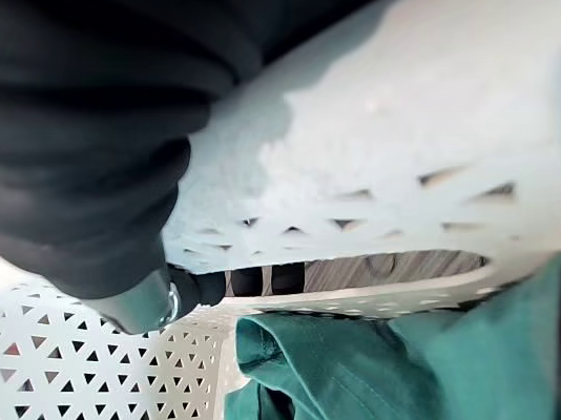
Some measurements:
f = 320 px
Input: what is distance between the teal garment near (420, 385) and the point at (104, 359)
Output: approx. 16.2 centimeters
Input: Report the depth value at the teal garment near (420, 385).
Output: approx. 12.1 centimeters
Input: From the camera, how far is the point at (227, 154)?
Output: approx. 6.4 centimeters
